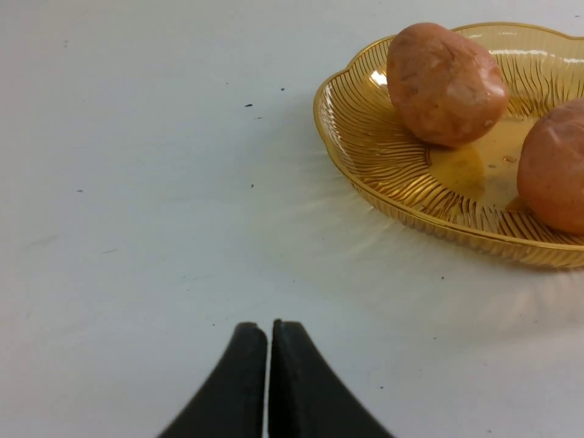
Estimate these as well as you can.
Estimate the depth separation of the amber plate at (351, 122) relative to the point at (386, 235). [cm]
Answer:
4.9cm
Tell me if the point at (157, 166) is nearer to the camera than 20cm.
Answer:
no
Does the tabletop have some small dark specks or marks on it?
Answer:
Yes, it does.
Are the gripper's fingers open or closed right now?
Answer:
Closed, or very nearly so.
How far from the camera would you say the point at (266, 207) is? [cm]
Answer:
34.2cm
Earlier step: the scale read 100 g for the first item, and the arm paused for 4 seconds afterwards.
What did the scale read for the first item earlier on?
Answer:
100 g
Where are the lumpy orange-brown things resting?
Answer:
They are in the amber ribbed dish.
